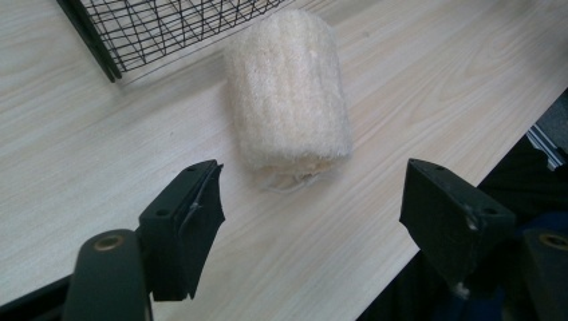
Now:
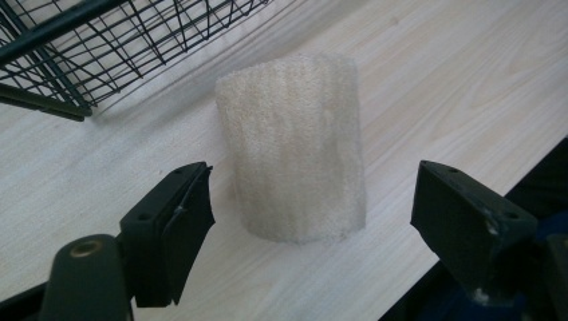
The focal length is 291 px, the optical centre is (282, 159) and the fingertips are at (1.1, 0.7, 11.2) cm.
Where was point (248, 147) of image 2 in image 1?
[250, 80]
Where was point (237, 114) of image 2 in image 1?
[242, 57]
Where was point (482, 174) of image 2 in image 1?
[460, 156]
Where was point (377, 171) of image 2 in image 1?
[363, 146]
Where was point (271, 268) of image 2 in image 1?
[269, 228]
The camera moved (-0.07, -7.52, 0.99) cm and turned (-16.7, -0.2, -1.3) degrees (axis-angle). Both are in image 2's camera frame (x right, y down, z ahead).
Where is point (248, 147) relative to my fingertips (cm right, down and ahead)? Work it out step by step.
In image 1: (250, 80)
Lens distortion: small
With the camera's turn undone = (250, 80) rotated by (16.7, 0.2, 1.3) degrees = (250, -23)
Shift in y = -23 − 147 = -170 px
Pixels from centre = -23 − 159 = -182 px
Depth = (focal length × move down − pixels from centre × move ahead) / shift = (291 × (-7.52) − (-182) × 0.99) / (-170) = (-2188.32 − (-180.18)) / (-170) = -2008.14 / (-170) = 11.8 cm
Right of the camera = (x − centre x) × depth / focal length = (248 − 282) × 11.8 / 291 = -1.4 cm
Down from the camera = (y − centre y) × depth / focal length = (147 − 159) × 11.8 / 291 = -0.5 cm
Offset = (right, down, depth) − fingertips = (-1.4, -0.5, 11.8) − (1.1, 0.7, 11.2) = (-2.5, -1.2, 0.6) cm
Would the fingertips close on that exact spot? maybe
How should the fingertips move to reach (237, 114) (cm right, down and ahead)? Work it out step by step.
In image 1: (242, 57)
Lens distortion: small
With the camera's turn undone = (242, 57) rotated by (16.7, 0.2, 1.3) degrees = (240, -54)
Shift in y = -54 − 114 = -168 px
Pixels from centre = -54 − 159 = -213 px
Depth = (focal length × move down − pixels from centre × move ahead) / shift = (291 × (-7.52) − (-213) × 0.99) / (-168) = (-2188.32 − (-210.87)) / (-168) = -1977.45 / (-168) = 11.8 cm
Right of the camera = (x − centre x) × depth / focal length = (237 − 282) × 11.8 / 291 = -1.8 cm
Down from the camera = (y − centre y) × depth / focal length = (114 − 159) × 11.8 / 291 = -1.8 cm
Offset = (right, down, depth) − fingertips = (-1.8, -1.8, 11.8) − (1.1, 0.7, 11.2) = (-2.9, -2.5, 0.6) cm
Would the fingertips close on that exact spot? no
